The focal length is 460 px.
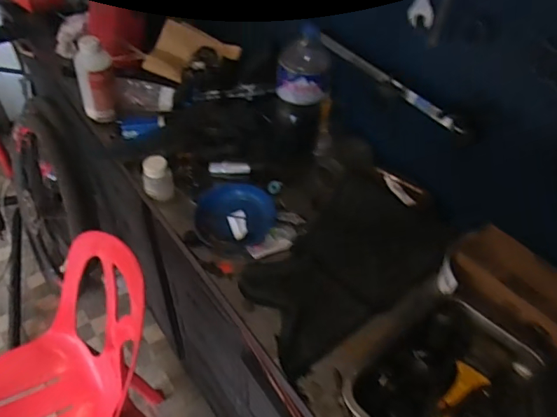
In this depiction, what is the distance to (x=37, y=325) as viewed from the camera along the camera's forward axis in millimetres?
1602

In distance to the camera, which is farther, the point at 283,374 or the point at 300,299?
the point at 300,299

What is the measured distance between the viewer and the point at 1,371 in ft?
3.424

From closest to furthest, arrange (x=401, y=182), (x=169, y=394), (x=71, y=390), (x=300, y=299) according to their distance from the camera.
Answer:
(x=300, y=299) → (x=401, y=182) → (x=71, y=390) → (x=169, y=394)

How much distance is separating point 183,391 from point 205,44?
1.066 metres

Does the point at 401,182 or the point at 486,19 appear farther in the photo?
the point at 401,182

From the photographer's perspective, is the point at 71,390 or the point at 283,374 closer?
the point at 283,374

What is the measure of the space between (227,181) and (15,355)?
664 millimetres

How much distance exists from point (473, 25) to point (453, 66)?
0.216ft

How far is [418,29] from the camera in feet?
2.287

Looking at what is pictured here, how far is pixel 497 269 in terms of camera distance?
67.1cm

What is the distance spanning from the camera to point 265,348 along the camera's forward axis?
2.169 feet

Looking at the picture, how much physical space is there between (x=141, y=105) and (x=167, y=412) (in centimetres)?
96.3

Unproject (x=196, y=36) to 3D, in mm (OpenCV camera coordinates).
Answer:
(-207, -436, 1157)

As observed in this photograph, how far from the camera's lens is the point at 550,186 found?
655 millimetres

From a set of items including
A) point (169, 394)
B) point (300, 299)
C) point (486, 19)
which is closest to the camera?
point (486, 19)

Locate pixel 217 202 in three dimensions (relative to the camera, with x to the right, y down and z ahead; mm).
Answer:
(-113, -11, 845)

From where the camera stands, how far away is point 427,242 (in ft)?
2.526

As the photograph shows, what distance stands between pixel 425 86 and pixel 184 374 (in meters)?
1.210

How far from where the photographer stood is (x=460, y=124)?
705 mm

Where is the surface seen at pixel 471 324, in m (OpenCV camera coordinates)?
(0.284, 0.172, 0.675)

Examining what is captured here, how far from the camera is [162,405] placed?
1.455 metres

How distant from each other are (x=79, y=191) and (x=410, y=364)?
3.775ft
